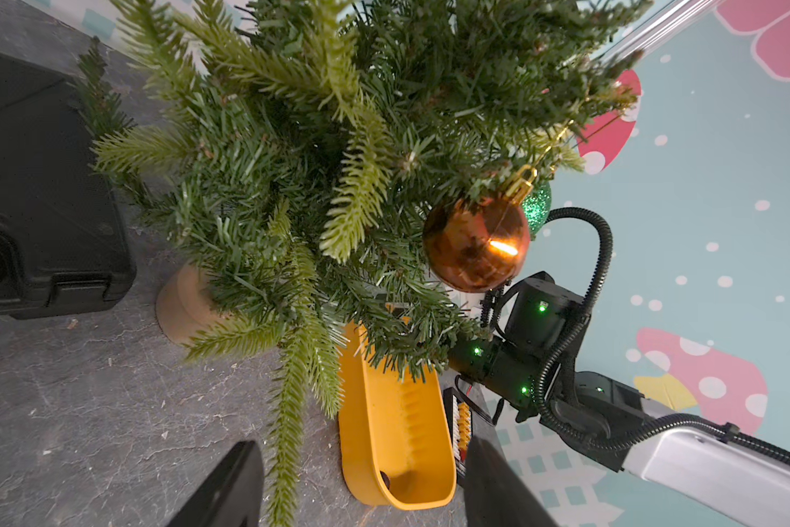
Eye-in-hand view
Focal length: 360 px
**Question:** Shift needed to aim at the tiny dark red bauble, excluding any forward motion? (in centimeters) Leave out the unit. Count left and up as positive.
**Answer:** [-5.2, +3.7]

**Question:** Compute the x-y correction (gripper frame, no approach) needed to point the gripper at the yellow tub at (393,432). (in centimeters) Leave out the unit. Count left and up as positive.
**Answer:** [-5.4, -30.9]

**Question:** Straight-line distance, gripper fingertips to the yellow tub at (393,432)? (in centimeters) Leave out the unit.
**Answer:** 43.8

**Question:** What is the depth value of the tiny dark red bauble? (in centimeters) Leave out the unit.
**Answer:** 15.5

